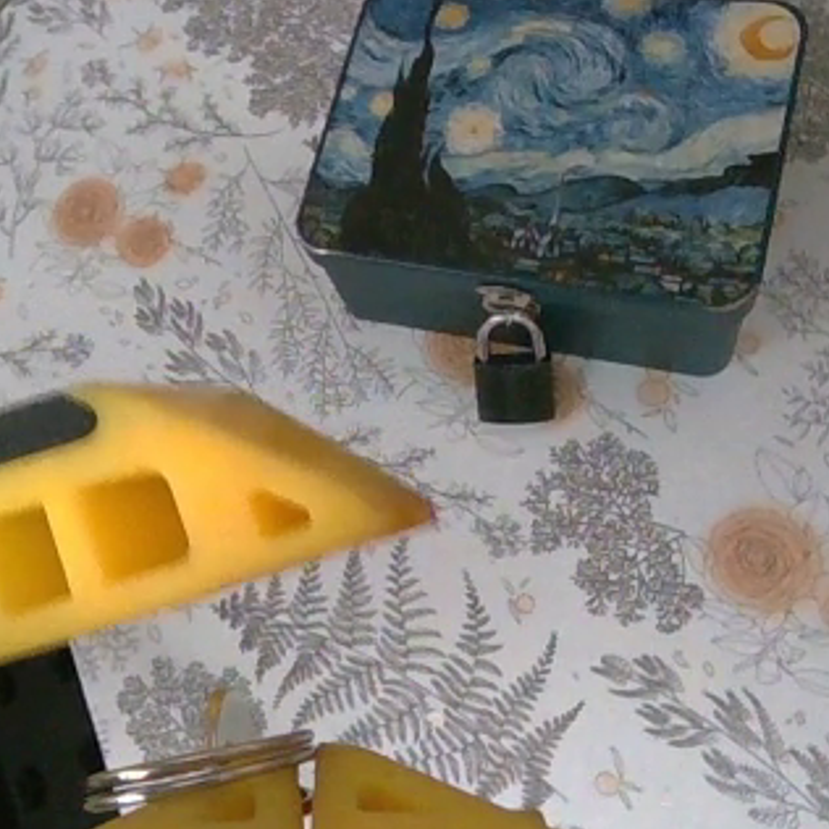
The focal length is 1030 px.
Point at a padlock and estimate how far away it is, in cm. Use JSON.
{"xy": [512, 368], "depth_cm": 41.5}
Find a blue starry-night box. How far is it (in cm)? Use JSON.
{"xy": [560, 145], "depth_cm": 38.9}
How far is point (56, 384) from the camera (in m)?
0.510
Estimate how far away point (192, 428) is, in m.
0.108
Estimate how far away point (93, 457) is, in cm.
10.9
